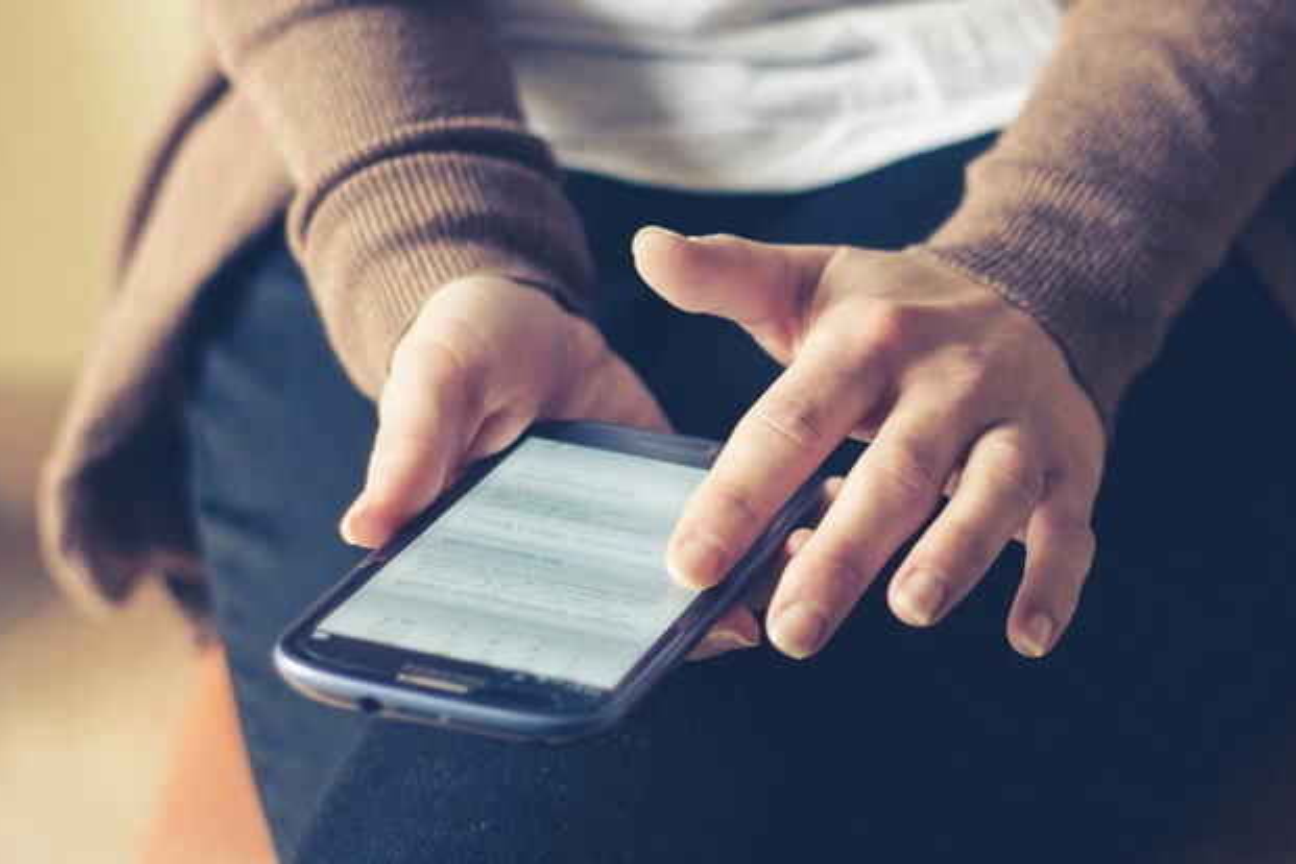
d(pixel [414, 153], the smartphone at [529, 589]): 14.7 centimeters
the smartphone depth from viewpoint: 46.8 centimeters
deeper object, pixel [1067, 537] vs pixel [414, 153]: pixel [414, 153]
pixel [556, 245] distance from viewpoint: 56.3 centimeters
camera range to pixel [251, 216]: 63.2 centimeters
